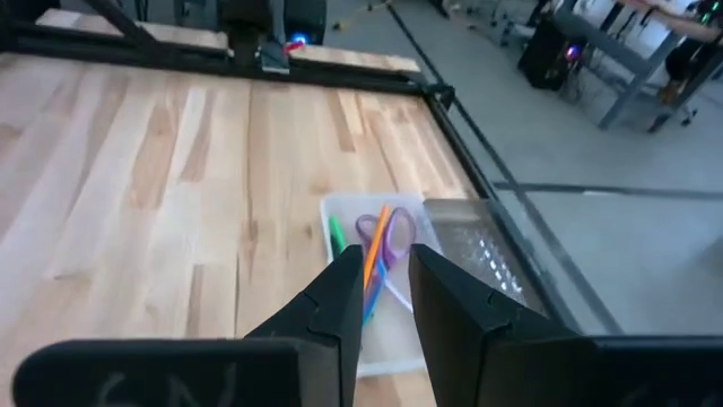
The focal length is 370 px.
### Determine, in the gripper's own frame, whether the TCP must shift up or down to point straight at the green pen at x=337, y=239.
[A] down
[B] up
A

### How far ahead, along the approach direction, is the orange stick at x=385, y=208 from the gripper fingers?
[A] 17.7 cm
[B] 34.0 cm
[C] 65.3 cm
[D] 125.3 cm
B

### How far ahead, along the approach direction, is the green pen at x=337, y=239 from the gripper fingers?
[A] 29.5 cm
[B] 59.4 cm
A

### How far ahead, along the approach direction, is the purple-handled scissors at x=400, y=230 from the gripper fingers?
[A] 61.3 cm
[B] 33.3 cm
B

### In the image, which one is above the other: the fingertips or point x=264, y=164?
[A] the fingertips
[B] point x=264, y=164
B

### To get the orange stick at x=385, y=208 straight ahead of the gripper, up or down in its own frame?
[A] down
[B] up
A

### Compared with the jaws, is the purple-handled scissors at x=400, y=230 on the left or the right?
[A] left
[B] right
B

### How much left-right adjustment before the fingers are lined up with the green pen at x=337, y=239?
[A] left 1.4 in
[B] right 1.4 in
A

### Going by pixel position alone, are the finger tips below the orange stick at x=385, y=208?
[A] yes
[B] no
A

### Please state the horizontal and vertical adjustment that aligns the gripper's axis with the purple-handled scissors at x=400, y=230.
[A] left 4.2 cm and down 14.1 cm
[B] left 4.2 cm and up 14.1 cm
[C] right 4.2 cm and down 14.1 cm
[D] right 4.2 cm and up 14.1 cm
C

